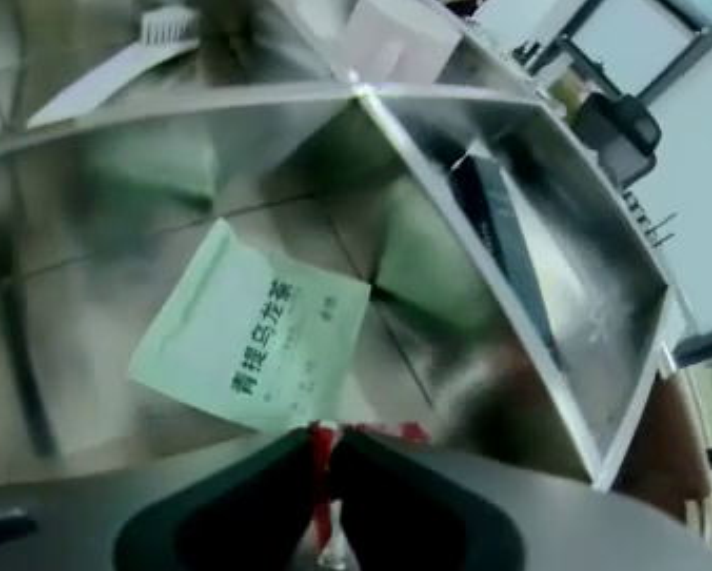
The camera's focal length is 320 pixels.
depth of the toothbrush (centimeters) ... 14.5
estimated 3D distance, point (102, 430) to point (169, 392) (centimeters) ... 3.3
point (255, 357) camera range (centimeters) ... 13.5
